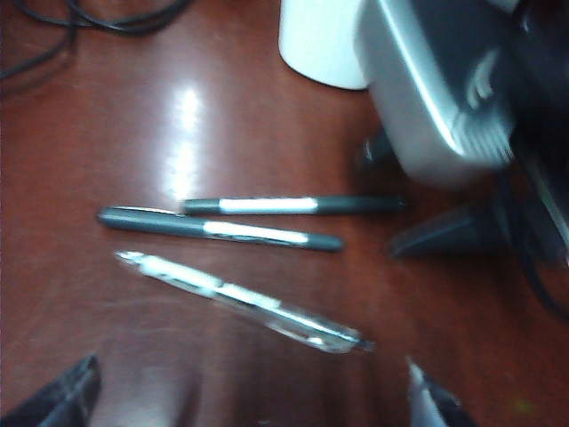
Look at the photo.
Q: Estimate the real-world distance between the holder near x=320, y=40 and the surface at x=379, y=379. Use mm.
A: 215 mm.
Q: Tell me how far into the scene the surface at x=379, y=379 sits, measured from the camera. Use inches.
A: 8.3 in.
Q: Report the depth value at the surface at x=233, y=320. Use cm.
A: 21.5 cm.
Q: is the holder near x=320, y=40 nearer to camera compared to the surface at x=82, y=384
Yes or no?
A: No.
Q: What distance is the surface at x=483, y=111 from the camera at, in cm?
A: 12.9 cm.
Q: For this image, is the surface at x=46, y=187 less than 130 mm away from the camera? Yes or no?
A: No.
